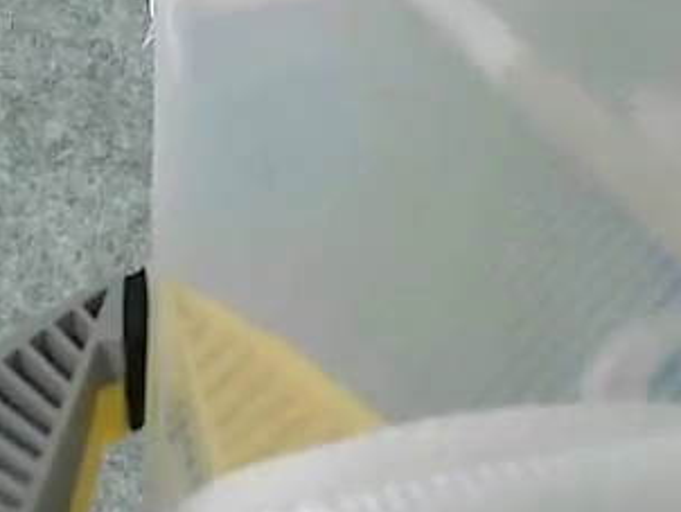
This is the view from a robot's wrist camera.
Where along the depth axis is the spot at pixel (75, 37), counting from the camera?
Its depth is about 0.246 metres.
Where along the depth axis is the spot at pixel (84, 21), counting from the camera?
Its depth is about 0.245 metres.
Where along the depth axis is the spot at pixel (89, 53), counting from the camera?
Its depth is about 0.247 metres.
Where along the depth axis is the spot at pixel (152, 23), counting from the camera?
Its depth is about 0.246 metres.
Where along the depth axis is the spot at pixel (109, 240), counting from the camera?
Its depth is about 0.260 metres.
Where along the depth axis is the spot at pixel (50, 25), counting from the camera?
Its depth is about 0.244 metres.
